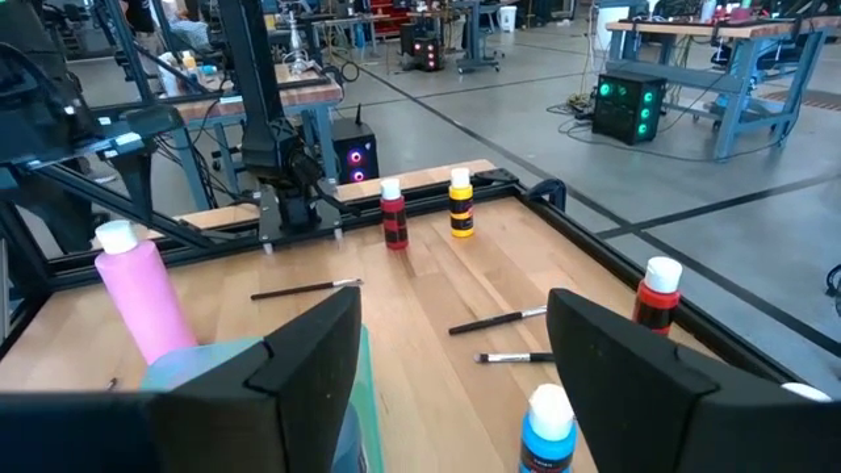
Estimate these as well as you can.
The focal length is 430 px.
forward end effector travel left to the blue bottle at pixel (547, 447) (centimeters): 10
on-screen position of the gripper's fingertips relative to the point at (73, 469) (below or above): above
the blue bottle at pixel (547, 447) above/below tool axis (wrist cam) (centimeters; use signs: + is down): 16
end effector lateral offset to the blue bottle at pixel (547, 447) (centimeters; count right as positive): 7
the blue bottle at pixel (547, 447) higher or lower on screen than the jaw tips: lower
